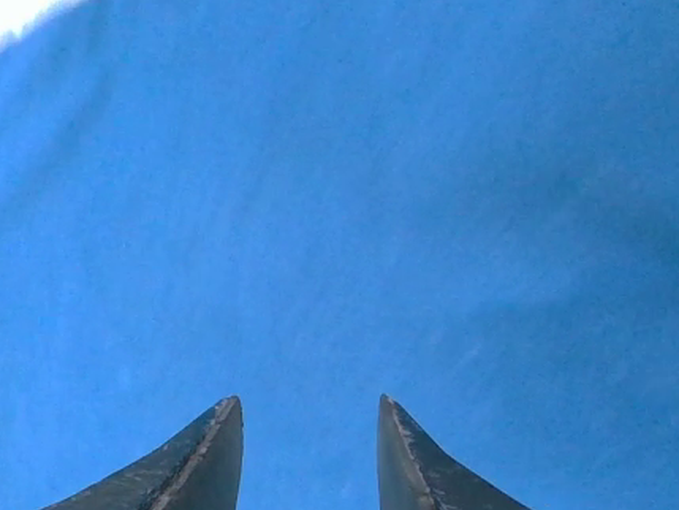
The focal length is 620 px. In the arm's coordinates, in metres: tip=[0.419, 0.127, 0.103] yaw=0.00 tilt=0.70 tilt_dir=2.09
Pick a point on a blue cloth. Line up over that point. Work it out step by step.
Blue cloth: pixel (512, 198)
Spot straight below the gripper: (408, 327)
Gap right in the image ≈ 0.033 m
Gap up in the image ≈ 0.047 m
Image right, in the arm's axes = (cos(yaw), sin(yaw)) = (cos(0.00), sin(0.00)) = (1.000, 0.000)
Image up, in the arm's axes = (-sin(yaw), cos(yaw)) = (0.000, 1.000)
Move = gap right × image right + gap up × image up = 0.033 × (1.000, 0.000) + 0.047 × (0.000, 1.000) = (0.033, 0.047) m
New position = tip + move = (0.419, 0.127) + (0.033, 0.047) = (0.452, 0.174) m
Distance to move = √(0.033² + 0.047²) = 0.057 m
Lined up already (within 0.02 m)? 0.057 ≥ 0.02, so no
